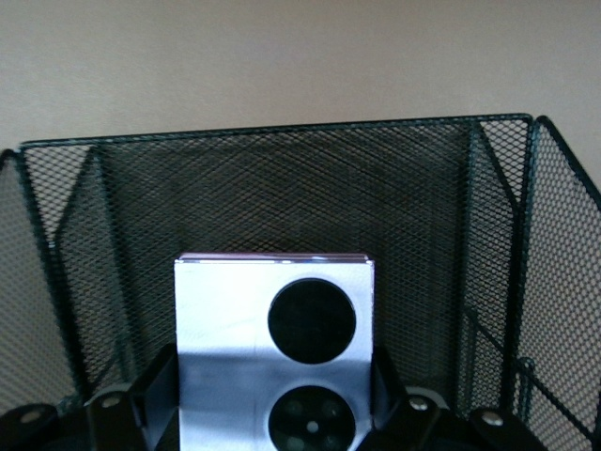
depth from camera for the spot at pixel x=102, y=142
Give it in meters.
The spot at pixel x=102, y=142 sits about 0.165m away.
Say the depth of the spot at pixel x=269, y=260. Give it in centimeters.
Somewhere near 13.6cm.
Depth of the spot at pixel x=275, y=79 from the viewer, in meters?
Roughly 0.226m from the viewpoint.
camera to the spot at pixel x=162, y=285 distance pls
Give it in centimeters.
The depth is 25.2cm.
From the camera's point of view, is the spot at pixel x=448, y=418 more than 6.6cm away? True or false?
True.
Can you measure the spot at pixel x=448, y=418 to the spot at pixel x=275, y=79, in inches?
~7.9in
